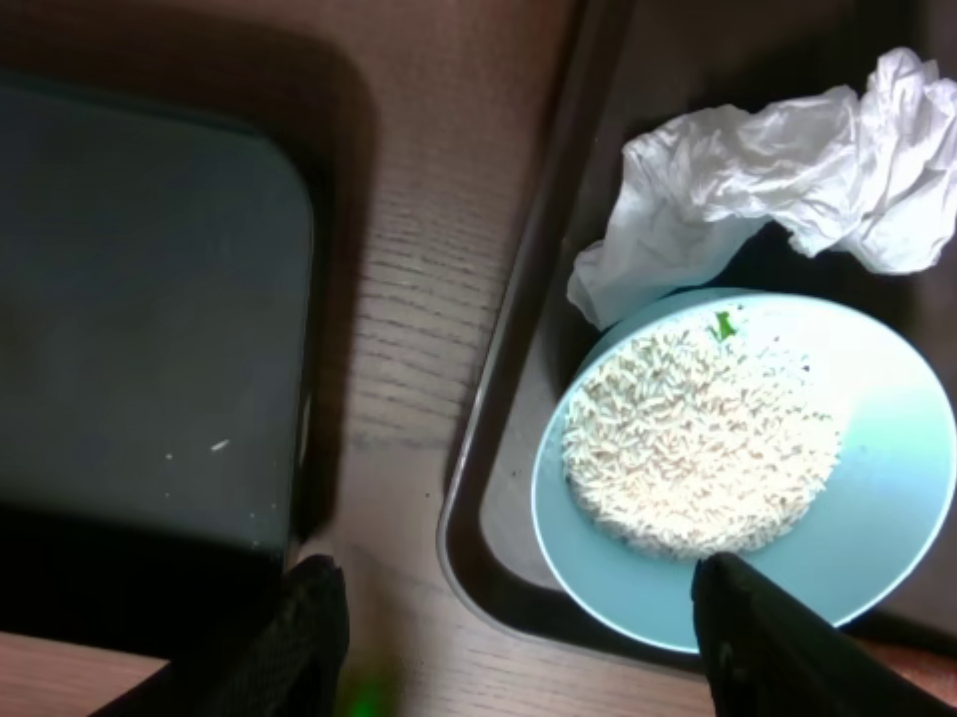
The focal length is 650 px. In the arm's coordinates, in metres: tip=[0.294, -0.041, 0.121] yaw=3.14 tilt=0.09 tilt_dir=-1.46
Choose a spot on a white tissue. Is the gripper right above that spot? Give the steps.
White tissue: at (850, 166)
Spot straight below the gripper: (516, 322)
Offset right in the picture ≈ 0.083 m
Offset up in the picture ≈ 0.054 m
Picture right, in the arm's axes = (cos(yaw), sin(yaw)) = (cos(3.14), sin(3.14)) = (-1.000, 0.002)
Picture up, in the arm's axes = (-sin(yaw), cos(yaw)) = (-0.002, -1.000)
Move = offset right × picture right + offset up × picture up = 0.083 × (-1.000, 0.002) + 0.054 × (-0.002, -1.000) = (-0.083, -0.054) m
New position = tip + move = (0.294, -0.041) + (-0.083, -0.054) = (0.211, -0.095) m
Length of the move = √((-0.083)² + (-0.054)²) = 0.099 m
Lined up (within 0.02 m)? 0.099 ≥ 0.02, so no
